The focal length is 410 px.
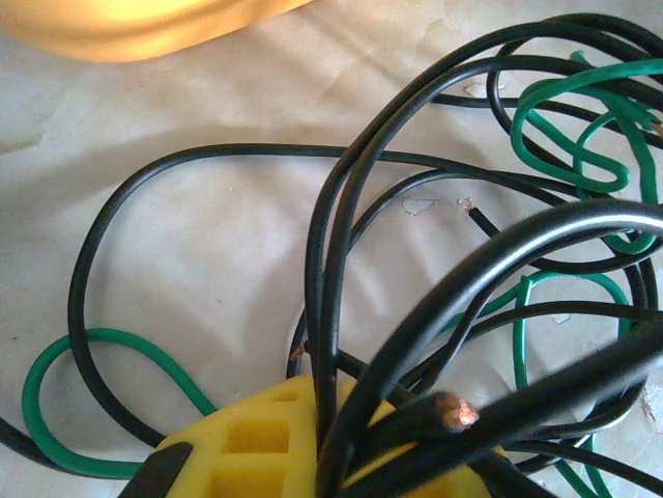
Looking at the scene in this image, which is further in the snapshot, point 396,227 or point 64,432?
point 396,227

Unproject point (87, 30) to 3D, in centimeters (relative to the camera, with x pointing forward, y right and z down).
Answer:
(9.3, -5.5, -5.1)

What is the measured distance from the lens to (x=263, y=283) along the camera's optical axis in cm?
10.7

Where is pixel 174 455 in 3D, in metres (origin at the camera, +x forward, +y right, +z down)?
(0.061, -0.023, 0.031)

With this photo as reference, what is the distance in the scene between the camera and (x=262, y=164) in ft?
0.380

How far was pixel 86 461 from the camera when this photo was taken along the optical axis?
0.086 m

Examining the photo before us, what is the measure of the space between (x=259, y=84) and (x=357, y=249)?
58mm

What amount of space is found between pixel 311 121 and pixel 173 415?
0.088 m

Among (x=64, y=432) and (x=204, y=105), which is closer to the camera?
(x=64, y=432)

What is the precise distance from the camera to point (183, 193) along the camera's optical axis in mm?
109

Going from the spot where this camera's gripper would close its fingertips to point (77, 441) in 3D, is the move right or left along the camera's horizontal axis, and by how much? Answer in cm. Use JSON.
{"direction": "left", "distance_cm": 5.6}

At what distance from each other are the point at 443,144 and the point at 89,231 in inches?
4.14

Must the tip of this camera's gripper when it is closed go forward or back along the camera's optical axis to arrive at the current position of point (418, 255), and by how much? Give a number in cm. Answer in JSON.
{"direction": "forward", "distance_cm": 2.5}

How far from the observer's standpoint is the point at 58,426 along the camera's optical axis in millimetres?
89

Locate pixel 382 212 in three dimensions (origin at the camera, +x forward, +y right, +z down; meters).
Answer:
(0.120, 0.017, -0.012)

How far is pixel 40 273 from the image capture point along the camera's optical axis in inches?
3.81

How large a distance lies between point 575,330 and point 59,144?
155 mm

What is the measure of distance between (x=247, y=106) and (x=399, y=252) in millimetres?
62

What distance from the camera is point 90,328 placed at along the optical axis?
0.096m

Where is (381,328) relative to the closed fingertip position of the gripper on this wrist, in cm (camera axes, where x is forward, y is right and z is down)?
(1.7, 1.5, -1.4)

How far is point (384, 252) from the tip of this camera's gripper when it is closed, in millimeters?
44

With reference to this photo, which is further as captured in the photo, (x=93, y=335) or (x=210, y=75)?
(x=210, y=75)

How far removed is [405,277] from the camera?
0.380 feet

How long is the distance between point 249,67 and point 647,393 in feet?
0.511

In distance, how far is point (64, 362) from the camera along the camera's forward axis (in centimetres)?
9.3
